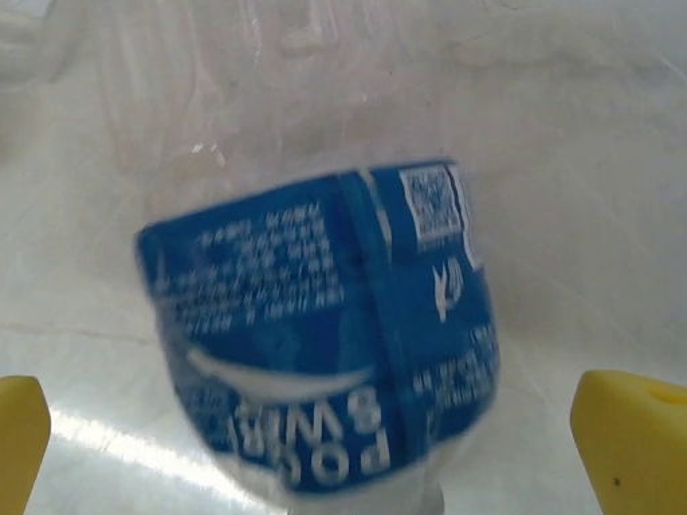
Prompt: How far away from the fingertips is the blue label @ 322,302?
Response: 2.5 cm

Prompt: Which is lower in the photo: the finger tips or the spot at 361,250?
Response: the finger tips

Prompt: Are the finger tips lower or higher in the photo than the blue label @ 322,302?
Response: lower

